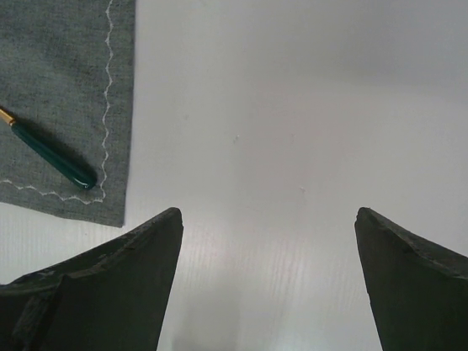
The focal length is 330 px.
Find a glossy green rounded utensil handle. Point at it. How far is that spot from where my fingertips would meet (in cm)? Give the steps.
Where the fingertips would meet: pixel (267, 214), depth ≈ 14.9 cm
Glossy green rounded utensil handle: pixel (81, 177), depth ≈ 28.8 cm
Ahead = object depth - fingertip depth = 28.8 - 14.9 = 13.9 cm
Right of the fingertips ≈ -16.7 cm
Down from the fingertips ≈ -1.7 cm
Straight-line distance = √(ahead² + right² + down²) = √(13.9² + (-16.7)² + (-1.7)²) = 21.8 cm
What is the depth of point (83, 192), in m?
0.299
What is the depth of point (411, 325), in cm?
9.2
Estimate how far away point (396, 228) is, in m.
0.114
